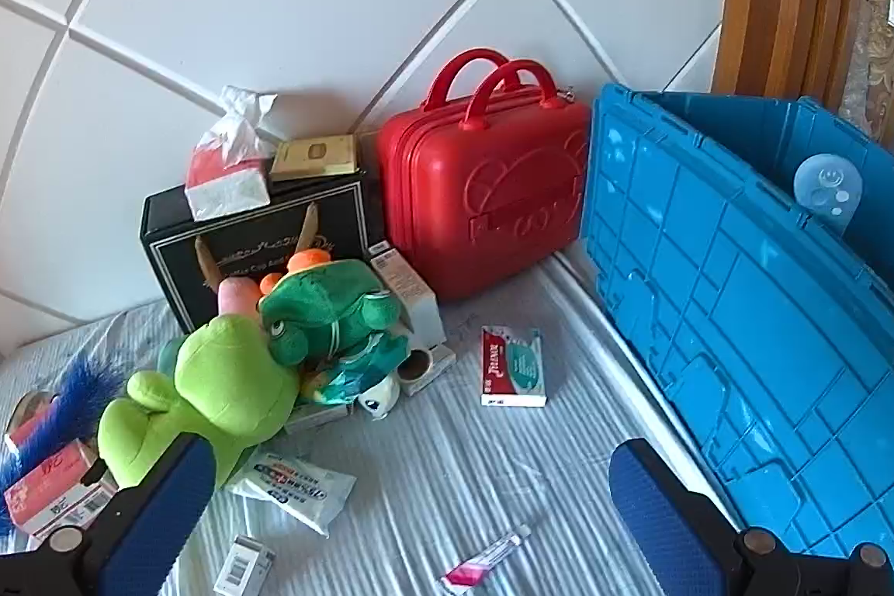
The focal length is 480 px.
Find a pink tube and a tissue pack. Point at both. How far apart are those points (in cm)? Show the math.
Pink tube: pixel (483, 561), depth ≈ 37.1 cm
Tissue pack: pixel (514, 367), depth ≈ 51.9 cm
Offset across the image ≈ 16.3 cm
Depth offset = 51.9 − 37.1 = 14.8 cm
Distance = √(offset across the image² + depth offset²) = √(16.3² + 14.8²) = 22.0 cm
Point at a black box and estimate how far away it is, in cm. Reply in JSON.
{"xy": [254, 243], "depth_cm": 53.7}
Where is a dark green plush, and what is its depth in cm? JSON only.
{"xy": [323, 305], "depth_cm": 42.6}
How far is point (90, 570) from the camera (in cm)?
5.9
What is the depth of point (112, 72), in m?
0.455
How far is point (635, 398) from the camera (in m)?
0.487
